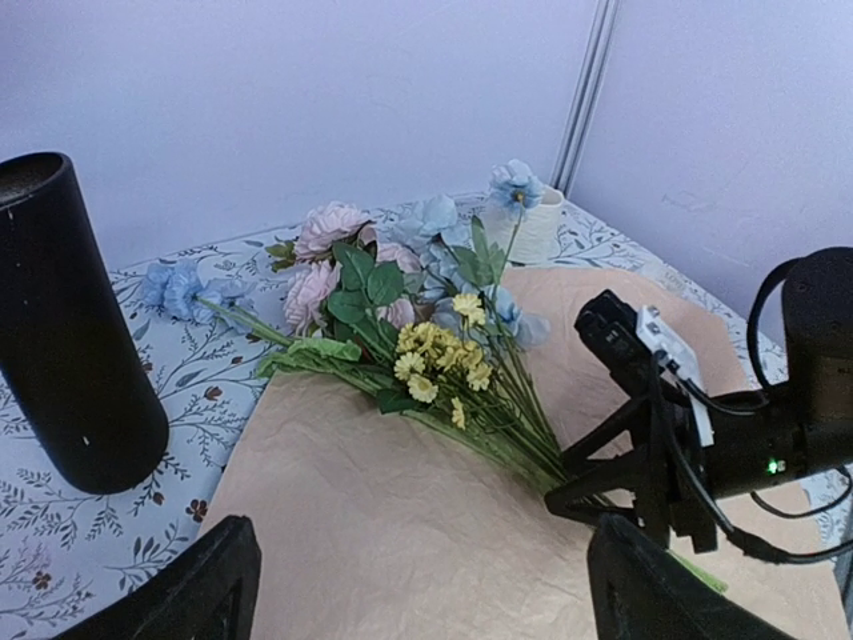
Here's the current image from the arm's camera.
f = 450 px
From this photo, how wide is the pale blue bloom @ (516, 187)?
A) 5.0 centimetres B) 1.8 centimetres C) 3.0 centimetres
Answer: A
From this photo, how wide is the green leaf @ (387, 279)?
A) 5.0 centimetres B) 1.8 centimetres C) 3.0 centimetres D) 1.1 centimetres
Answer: C
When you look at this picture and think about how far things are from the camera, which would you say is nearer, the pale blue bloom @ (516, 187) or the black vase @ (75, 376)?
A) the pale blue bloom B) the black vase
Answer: B
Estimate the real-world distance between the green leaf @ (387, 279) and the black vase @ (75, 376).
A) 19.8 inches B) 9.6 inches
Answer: B
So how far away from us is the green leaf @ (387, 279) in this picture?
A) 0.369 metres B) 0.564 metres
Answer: A
